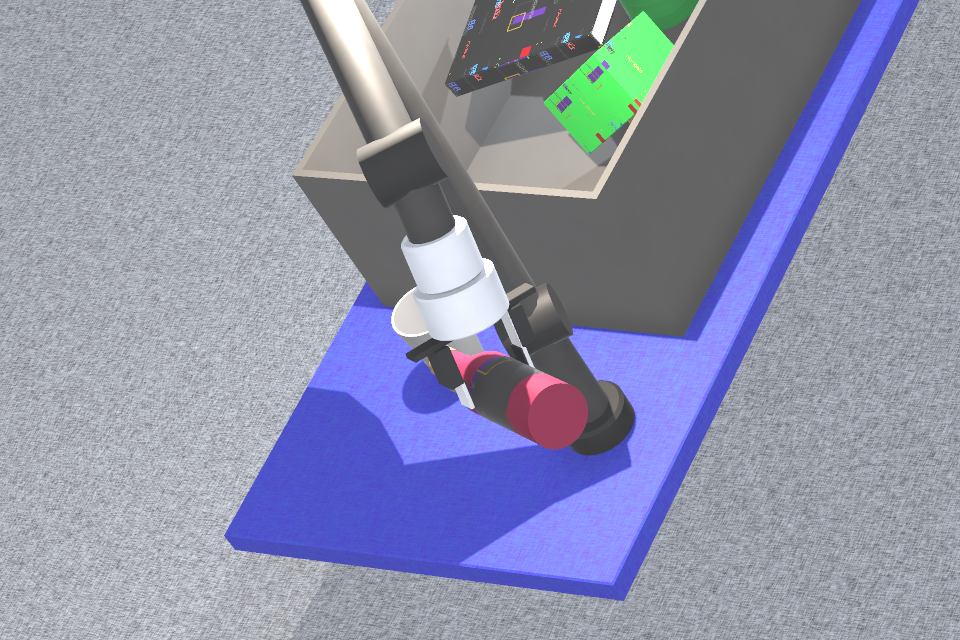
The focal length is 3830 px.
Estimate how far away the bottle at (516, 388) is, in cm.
341.8
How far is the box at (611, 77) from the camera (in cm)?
399.4
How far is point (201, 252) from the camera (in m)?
5.96
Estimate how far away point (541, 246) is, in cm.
395.9
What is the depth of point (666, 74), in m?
3.91
